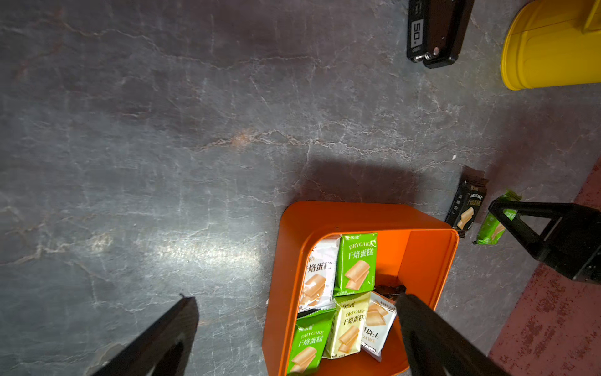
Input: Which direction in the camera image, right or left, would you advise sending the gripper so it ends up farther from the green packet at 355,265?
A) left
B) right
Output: A
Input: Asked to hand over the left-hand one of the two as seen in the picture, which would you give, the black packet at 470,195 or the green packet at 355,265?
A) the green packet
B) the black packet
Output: A
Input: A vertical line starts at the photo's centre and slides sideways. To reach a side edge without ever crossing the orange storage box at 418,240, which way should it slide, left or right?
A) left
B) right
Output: A
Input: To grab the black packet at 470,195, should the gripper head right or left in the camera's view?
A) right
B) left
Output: A
